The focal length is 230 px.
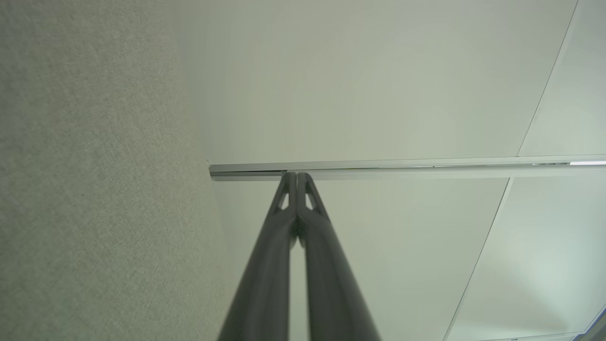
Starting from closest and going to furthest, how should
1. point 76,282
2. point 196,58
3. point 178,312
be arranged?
point 76,282 < point 178,312 < point 196,58

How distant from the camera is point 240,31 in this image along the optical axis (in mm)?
590

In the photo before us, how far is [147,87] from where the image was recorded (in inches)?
9.66

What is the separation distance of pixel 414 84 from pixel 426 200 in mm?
413

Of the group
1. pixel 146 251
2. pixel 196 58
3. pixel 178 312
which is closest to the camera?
pixel 146 251

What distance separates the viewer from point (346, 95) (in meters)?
0.664

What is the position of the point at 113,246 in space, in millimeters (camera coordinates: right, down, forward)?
(-157, 71, 185)

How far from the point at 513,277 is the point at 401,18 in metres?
1.064

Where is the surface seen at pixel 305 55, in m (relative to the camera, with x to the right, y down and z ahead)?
(0.007, -0.285, 0.619)

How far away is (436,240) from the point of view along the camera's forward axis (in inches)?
34.25

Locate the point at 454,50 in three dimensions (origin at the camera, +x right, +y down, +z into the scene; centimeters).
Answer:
(40.8, -29.7, 60.9)

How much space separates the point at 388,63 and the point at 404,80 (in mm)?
68

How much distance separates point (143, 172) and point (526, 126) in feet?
3.205

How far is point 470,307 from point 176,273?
1.201m

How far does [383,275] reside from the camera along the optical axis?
0.930m

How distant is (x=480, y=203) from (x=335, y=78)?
0.680 m

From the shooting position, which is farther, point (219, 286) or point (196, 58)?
point (196, 58)

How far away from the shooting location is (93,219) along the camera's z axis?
167 mm

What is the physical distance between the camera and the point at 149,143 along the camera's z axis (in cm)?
24.2

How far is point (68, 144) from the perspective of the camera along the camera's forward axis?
15.1cm

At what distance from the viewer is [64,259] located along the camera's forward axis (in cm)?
14.3

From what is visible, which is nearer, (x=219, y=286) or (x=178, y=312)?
(x=178, y=312)
